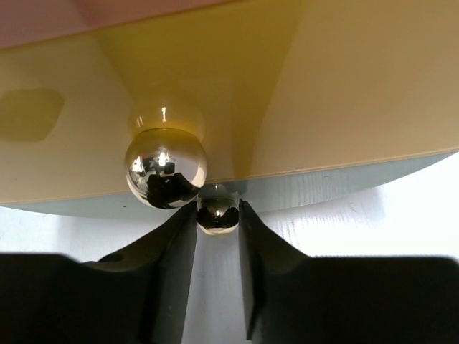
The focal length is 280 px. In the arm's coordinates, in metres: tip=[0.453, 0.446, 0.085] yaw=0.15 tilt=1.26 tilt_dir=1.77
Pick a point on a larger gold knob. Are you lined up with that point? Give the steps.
Larger gold knob: at (166, 167)
Where the gripper would land if lowered straight down: (217, 207)
Gap right in the picture ~ -0.001 m
Gap up in the picture ~ -0.009 m (measured in the arm's xy plane; from this camera angle, the point appears above the landing spot)
Picture right, in the arm's axes = (cos(yaw), sin(yaw)) = (cos(0.15), sin(0.15)) = (0.989, 0.149)
Picture up, in the arm's axes = (-sin(yaw), cos(yaw)) = (-0.149, 0.989)
Move = gap right * picture right + gap up * picture up = -0.001 * (0.989, 0.149) + (-0.009) * (-0.149, 0.989) = (0.000, -0.009) m
New position = tip + move = (0.453, 0.446) + (0.000, -0.009) = (0.453, 0.437) m
Distance to move = sqrt(0.000**2 + (-0.009)**2) = 0.009 m
Lined up (within 0.02 m)? 0.009 < 0.02, so yes
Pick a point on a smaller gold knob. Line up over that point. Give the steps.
Smaller gold knob: at (217, 213)
Where the gripper would land if lowered straight down: (217, 207)
Gap right in the picture ~ 0.002 m
Gap up in the picture ~ -0.006 m
Picture right, in the arm's axes = (cos(yaw), sin(yaw)) = (cos(0.15), sin(0.15)) = (0.989, 0.149)
Picture up, in the arm's axes = (-sin(yaw), cos(yaw)) = (-0.149, 0.989)
Move = gap right * picture right + gap up * picture up = 0.002 * (0.989, 0.149) + (-0.006) * (-0.149, 0.989) = (0.003, -0.006) m
New position = tip + move = (0.453, 0.446) + (0.003, -0.006) = (0.456, 0.440) m
Distance to move = sqrt(0.003**2 + (-0.006)**2) = 0.007 m
Lined up already (within 0.02 m)? 0.007 < 0.02, so yes
